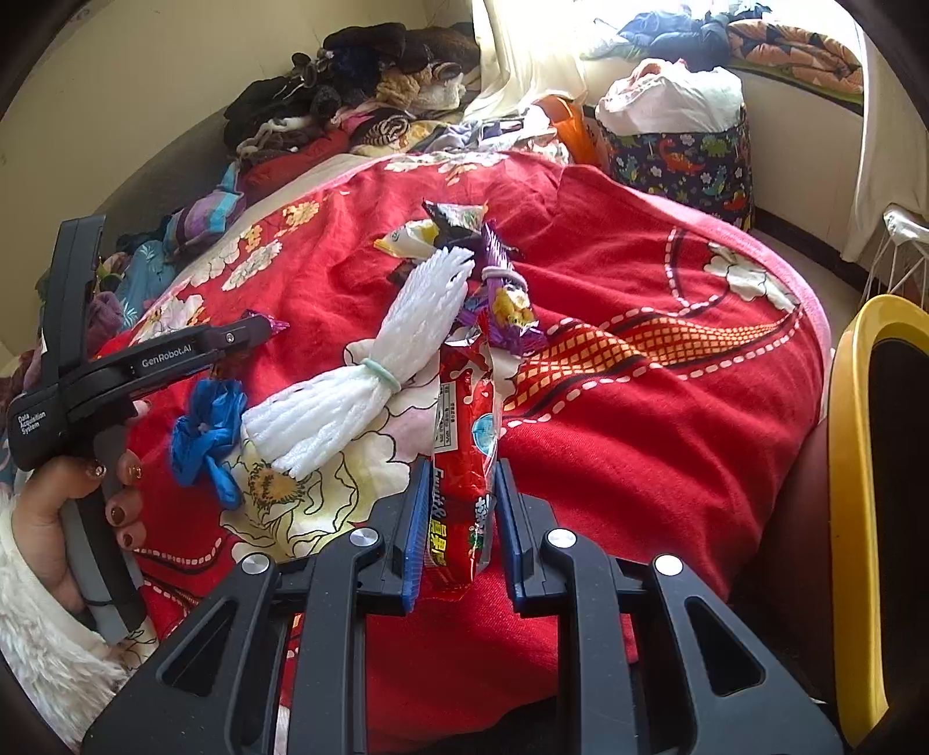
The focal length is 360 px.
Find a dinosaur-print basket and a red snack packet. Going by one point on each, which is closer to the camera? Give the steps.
Dinosaur-print basket: pixel (704, 171), depth ≈ 69.1 cm
Red snack packet: pixel (469, 412), depth ≈ 11.8 cm
Comparison: 11.8 < 69.1
Answer: red snack packet
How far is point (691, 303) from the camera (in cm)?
17.3
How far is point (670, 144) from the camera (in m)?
0.698
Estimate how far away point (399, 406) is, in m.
0.169
